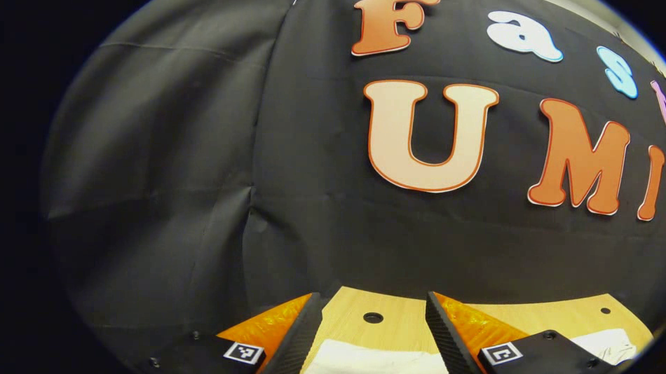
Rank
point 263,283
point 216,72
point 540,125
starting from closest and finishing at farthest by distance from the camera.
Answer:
point 540,125 < point 216,72 < point 263,283

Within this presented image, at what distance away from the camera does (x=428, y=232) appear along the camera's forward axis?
1.742ft

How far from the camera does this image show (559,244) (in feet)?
1.199

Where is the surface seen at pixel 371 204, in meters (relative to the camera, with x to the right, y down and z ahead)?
(0.103, 0.054, 0.587)

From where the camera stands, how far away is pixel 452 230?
50.1cm

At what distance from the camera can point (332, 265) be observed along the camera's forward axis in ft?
2.199

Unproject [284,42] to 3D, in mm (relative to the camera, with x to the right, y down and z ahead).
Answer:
(-187, -532, 578)

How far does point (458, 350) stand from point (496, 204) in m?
0.516

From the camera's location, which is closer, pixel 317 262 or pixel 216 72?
pixel 216 72

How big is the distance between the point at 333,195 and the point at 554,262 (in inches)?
28.30

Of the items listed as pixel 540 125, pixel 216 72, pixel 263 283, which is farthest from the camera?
pixel 263 283

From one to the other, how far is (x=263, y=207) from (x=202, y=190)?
188mm

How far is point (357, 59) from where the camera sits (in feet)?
1.826

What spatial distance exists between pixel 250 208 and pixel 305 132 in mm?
291

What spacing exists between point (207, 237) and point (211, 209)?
3.28 inches

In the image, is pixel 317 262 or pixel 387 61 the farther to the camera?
pixel 317 262

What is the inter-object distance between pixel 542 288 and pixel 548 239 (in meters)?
0.212

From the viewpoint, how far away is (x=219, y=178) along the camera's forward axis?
55.1 cm

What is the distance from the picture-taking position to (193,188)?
1.629 ft

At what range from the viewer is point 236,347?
6.9cm

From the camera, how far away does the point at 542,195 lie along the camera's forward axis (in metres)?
0.380

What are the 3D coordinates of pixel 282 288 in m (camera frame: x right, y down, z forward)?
(-0.177, 0.368, 0.650)
